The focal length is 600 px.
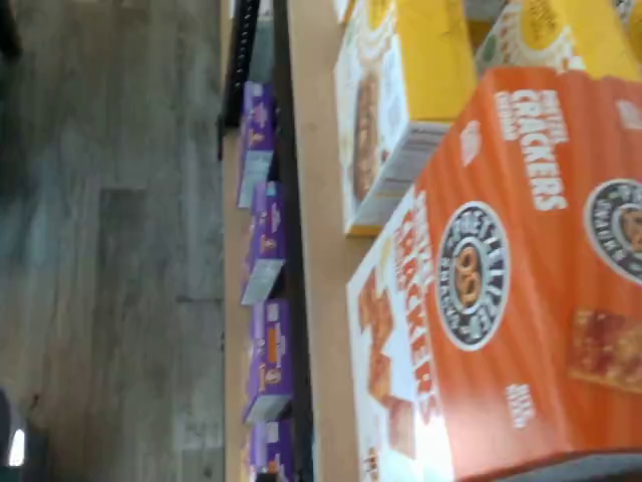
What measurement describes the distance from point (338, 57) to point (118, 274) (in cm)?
77.5

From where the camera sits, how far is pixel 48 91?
1.262 metres

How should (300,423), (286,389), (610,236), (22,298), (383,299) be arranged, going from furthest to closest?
1. (22,298)
2. (286,389)
3. (300,423)
4. (383,299)
5. (610,236)

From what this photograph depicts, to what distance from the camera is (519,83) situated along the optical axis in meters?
0.229

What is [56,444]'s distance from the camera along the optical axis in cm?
97.1

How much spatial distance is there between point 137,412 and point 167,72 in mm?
746

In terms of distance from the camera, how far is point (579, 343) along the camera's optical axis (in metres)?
0.185

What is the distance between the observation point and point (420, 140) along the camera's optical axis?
33.1cm

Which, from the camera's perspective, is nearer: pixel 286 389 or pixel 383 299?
pixel 383 299

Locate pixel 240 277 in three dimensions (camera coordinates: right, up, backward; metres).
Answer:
(-0.163, -0.047, -1.102)

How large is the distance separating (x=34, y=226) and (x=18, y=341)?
0.223 metres

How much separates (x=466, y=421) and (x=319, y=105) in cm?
31.2

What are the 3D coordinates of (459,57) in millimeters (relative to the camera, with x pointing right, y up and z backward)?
(73, 109, -342)

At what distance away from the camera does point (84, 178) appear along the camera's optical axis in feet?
3.912

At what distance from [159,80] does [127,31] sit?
0.155m

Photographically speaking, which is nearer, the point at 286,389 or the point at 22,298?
the point at 286,389

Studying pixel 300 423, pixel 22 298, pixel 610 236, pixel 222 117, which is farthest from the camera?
pixel 222 117

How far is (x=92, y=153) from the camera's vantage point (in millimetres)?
1222

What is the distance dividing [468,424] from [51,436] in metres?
0.925

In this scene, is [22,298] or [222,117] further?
[222,117]

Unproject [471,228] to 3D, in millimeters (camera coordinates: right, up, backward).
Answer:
(55, 9, -232)

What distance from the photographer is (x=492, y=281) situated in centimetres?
21.5

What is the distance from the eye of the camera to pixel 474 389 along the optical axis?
0.224m
